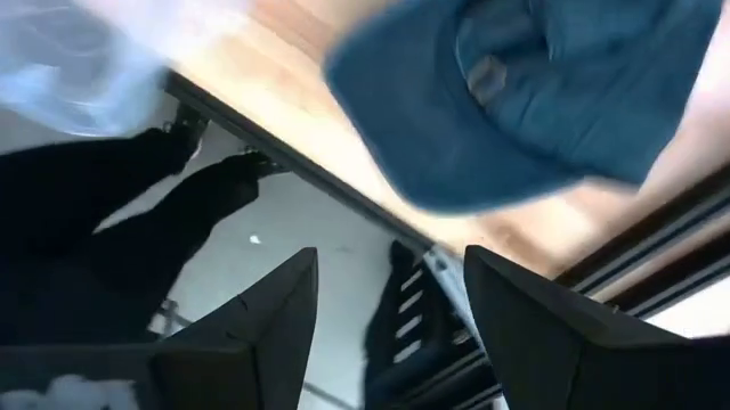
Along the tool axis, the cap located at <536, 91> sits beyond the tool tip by 0.163 meters.
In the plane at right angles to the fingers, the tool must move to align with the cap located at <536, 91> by 0.106 meters to the right and 0.038 meters up.
